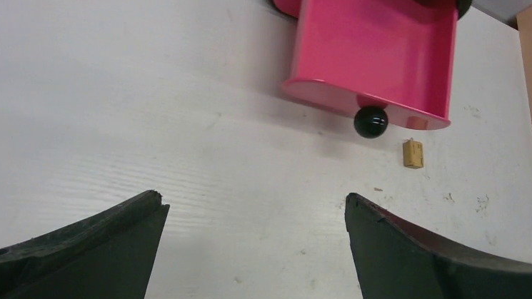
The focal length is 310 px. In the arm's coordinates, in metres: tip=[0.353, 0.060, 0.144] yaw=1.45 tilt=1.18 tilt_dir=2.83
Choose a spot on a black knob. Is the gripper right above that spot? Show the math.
Black knob: pixel (370, 121)
Spot straight below the gripper: (194, 218)
Error right in the image ≈ 0.135 m
Error up in the image ≈ 0.085 m
Image right, in the arm's axes = (cos(yaw), sin(yaw)) = (cos(1.45), sin(1.45)) = (0.121, 0.993)
Image up, in the arm's axes = (-sin(yaw), cos(yaw)) = (-0.993, 0.121)
Move = error right * image right + error up * image up = 0.135 * (0.121, 0.993) + 0.085 * (-0.993, 0.121) = (-0.068, 0.144) m
Target = tip + move = (0.353, 0.060) + (-0.068, 0.144) = (0.285, 0.204) m
Length of the move = sqrt((-0.068)^2 + 0.144^2) = 0.159 m
Lined up (within 0.02 m)? 0.159 >= 0.02, so no
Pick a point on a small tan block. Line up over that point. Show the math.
Small tan block: pixel (413, 146)
Spot straight below the gripper: (194, 218)
Error right in the image ≈ 0.262 m
Error up in the image ≈ 0.097 m
Image right, in the arm's axes = (cos(yaw), sin(yaw)) = (cos(1.45), sin(1.45)) = (0.121, 0.993)
Image up, in the arm's axes = (-sin(yaw), cos(yaw)) = (-0.993, 0.121)
Move = error right * image right + error up * image up = 0.262 * (0.121, 0.993) + 0.097 * (-0.993, 0.121) = (-0.065, 0.272) m
Target = tip + move = (0.353, 0.060) + (-0.065, 0.272) = (0.288, 0.332) m
Length of the move = sqrt((-0.065)^2 + 0.272^2) = 0.280 m
Lined up before the move (within 0.02 m)? 0.280 >= 0.02, so no
